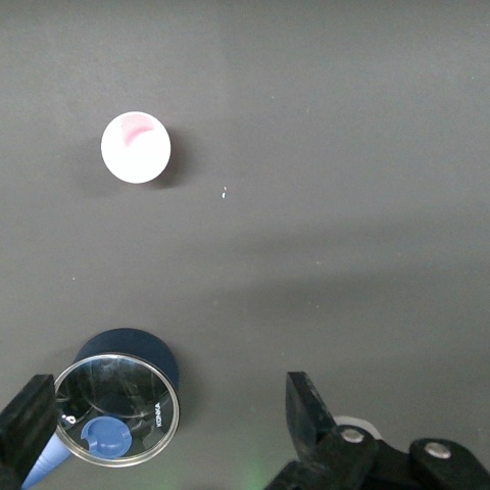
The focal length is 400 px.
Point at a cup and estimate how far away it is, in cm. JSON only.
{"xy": [135, 148], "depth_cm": 47.6}
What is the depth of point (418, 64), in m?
0.48
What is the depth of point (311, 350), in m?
0.59
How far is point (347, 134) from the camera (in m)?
0.51
